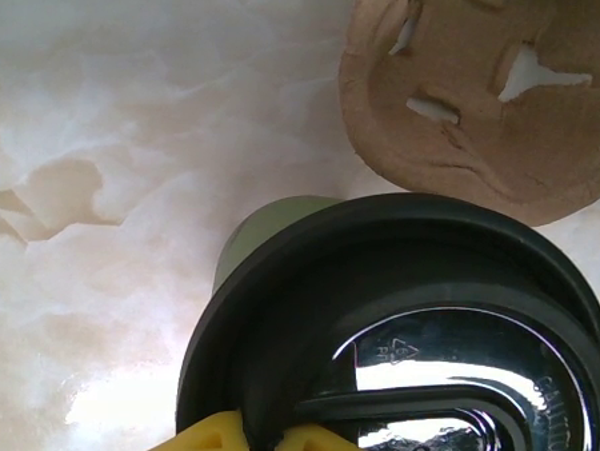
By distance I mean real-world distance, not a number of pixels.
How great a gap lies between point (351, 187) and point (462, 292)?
0.125 meters

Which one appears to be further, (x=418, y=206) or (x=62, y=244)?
(x=62, y=244)

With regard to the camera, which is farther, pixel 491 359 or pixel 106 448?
pixel 106 448

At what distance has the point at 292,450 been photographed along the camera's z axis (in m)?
0.077

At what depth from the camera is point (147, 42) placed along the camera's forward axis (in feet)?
0.588

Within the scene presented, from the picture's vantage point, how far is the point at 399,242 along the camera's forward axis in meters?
0.094

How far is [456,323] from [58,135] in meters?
0.151

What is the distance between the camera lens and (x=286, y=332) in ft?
0.273

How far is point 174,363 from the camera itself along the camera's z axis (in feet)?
0.667

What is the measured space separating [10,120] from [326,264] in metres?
0.140

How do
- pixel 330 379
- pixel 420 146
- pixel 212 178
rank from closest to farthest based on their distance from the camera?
pixel 330 379 → pixel 420 146 → pixel 212 178

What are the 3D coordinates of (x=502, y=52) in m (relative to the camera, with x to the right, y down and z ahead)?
(0.075, -0.064, 0.204)

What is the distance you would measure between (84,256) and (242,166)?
6.7 centimetres

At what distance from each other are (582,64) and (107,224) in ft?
0.572

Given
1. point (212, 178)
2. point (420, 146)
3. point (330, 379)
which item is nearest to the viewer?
point (330, 379)

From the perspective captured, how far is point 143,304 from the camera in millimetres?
196

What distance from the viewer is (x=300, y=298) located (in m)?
0.087

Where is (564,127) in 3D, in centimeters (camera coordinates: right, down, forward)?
(8.9, -3.3, 18.6)

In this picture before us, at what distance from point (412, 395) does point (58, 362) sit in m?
0.158

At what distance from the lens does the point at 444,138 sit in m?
0.183

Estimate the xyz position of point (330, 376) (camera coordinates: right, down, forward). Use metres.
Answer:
(0.005, 0.024, 0.084)

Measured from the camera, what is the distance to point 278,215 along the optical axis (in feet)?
0.613

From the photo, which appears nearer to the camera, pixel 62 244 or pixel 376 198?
pixel 376 198
